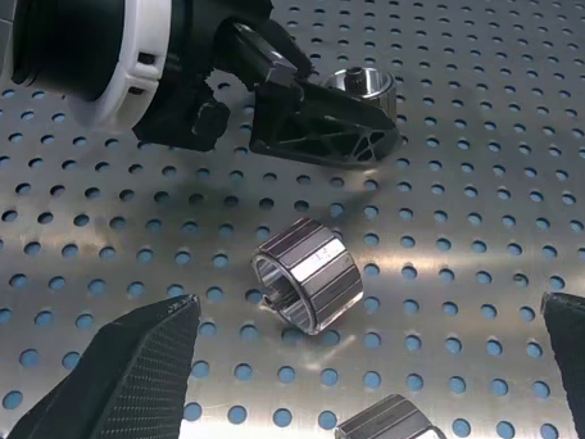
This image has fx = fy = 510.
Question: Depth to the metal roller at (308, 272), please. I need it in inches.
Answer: About 7.1 inches from the camera.

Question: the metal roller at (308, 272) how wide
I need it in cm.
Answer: I'd put it at 3.7 centimeters.

